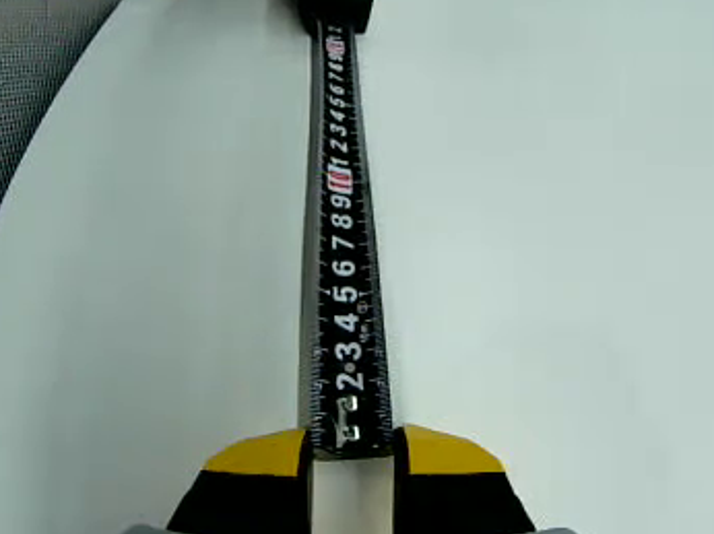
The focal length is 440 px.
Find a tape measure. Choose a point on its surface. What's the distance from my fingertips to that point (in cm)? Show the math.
Where the fingertips would meet: at (367, 413), depth ≈ 12.5 cm
Tape measure: at (351, 415), depth ≈ 11.5 cm
Forward = object depth − fingertip depth = 11.5 − 12.5 = -1.0 cm
Right of the fingertips ≈ -0.5 cm
Down from the fingertips ≈ -0.5 cm
Straight-line distance = √(forward² + right² + down²) = √((-1.0)² + (-0.5)² + (-0.5)²) = 1.2 cm
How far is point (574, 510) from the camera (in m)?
0.109
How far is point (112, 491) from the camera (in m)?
0.108
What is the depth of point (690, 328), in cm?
14.6
